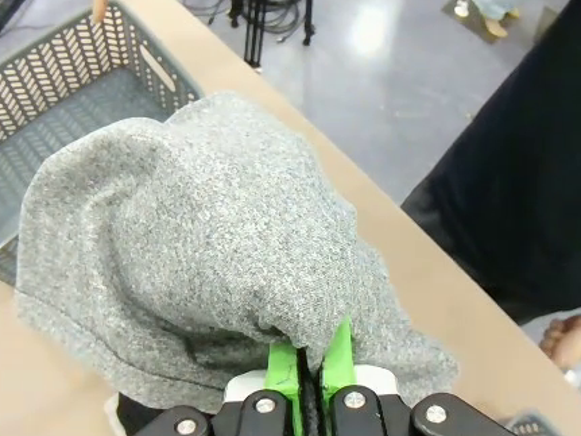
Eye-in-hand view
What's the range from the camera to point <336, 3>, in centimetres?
About 194.0 cm.
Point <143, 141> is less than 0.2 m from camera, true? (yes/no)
yes
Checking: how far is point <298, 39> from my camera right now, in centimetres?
That's 183.1 cm.
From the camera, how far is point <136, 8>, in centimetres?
Depth: 69.5 cm.
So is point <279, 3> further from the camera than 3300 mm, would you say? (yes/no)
no
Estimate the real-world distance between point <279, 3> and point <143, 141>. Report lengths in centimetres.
Approximately 193.4 cm.
